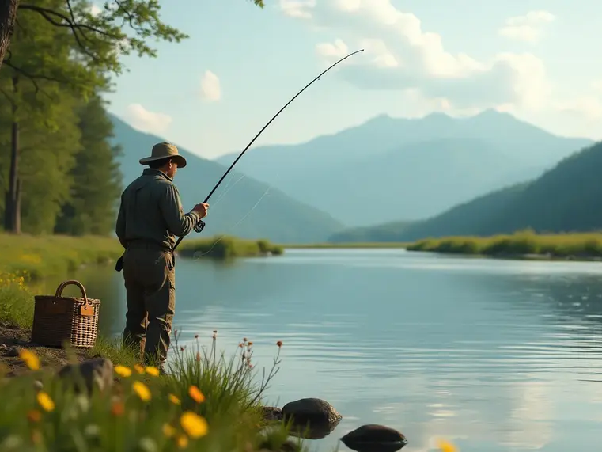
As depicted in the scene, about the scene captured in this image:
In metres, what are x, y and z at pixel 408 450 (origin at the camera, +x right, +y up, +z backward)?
(0.81, -1.68, -7.13)

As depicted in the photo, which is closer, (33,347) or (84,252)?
(33,347)

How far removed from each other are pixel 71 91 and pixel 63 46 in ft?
8.39

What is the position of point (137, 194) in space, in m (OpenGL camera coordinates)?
(-1.46, 0.28, -8.52)

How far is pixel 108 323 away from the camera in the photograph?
16.2m

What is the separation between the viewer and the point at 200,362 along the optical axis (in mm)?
7056

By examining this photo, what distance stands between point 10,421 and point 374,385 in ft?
21.6

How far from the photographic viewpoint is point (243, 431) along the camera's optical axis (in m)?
5.99

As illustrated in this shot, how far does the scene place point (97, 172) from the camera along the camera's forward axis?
62.6 meters

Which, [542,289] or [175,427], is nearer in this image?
[175,427]

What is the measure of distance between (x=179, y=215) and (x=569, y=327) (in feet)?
34.1

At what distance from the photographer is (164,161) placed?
879cm

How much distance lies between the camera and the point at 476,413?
27.9ft

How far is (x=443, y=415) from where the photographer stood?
8375mm

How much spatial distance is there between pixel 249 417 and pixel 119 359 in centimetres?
233

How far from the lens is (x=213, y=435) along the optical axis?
3844 millimetres

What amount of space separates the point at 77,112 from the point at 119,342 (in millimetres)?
52739

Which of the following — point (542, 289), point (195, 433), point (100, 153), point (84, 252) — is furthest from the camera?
point (100, 153)

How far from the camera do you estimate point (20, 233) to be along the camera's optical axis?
38801 mm

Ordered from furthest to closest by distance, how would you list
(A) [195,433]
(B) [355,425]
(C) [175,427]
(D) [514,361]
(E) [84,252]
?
1. (E) [84,252]
2. (D) [514,361]
3. (B) [355,425]
4. (C) [175,427]
5. (A) [195,433]

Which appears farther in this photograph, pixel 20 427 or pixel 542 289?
pixel 542 289

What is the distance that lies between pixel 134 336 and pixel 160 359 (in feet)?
2.11

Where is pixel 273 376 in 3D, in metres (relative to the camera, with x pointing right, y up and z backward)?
(-0.30, -1.65, -10.49)
